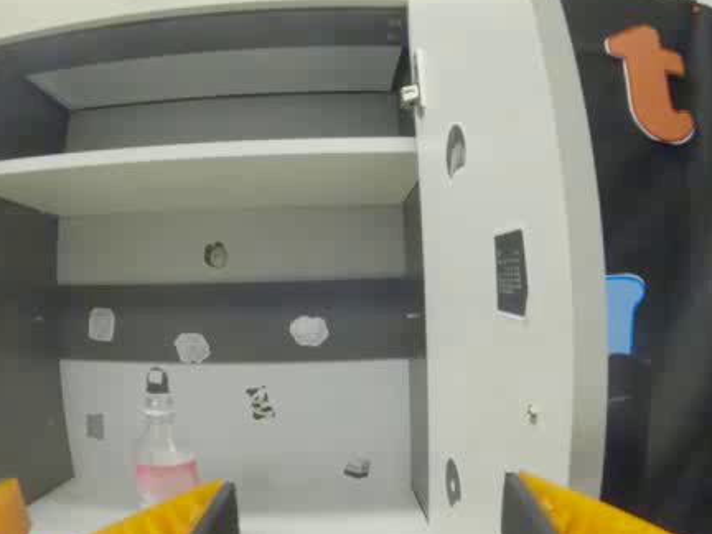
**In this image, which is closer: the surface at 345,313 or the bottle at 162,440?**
the bottle at 162,440

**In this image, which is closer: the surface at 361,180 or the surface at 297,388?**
the surface at 361,180

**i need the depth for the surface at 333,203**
69.9 cm

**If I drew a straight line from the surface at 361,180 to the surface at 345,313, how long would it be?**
25.0 cm

